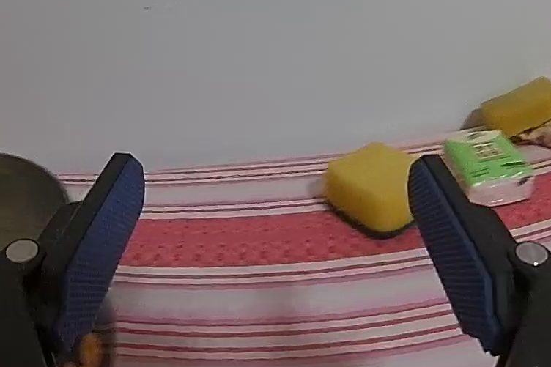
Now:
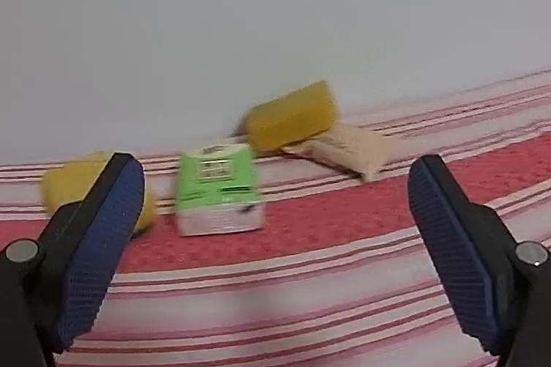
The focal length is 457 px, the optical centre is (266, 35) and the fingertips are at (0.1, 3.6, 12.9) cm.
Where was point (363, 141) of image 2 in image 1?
out of view
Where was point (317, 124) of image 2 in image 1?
[547, 113]
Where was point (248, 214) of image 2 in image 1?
[522, 186]
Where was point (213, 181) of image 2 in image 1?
[491, 160]
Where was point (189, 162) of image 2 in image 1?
[460, 146]
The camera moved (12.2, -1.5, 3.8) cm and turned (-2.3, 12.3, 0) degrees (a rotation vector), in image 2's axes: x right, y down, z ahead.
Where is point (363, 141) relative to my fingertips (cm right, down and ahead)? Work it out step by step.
Same point in image 1: out of view, so can't triangulate
Depth by eye ≈ 32.8 cm
Right of the camera ≈ 7.2 cm
Down from the camera ≈ 7.9 cm
From the fingertips = (right, down, depth) − fingertips = (7.2, 7.9, 32.8) − (0.1, 3.6, 12.9) = (7.1, 4.3, 19.9) cm
Would the fingertips close on that exact spot? no
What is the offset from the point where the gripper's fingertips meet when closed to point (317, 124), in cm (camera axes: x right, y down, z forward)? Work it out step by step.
Same point in image 1: (547, 113)
Lens distortion: too large to triangulate
Depth by eye ≈ 33.6 cm
Right of the camera ≈ 3.8 cm
Down from the camera ≈ 6.7 cm
From the fingertips = (right, down, depth) − fingertips = (3.8, 6.7, 33.6) − (0.1, 3.6, 12.9) = (3.7, 3.1, 20.7) cm
Would the fingertips close on that exact spot? no
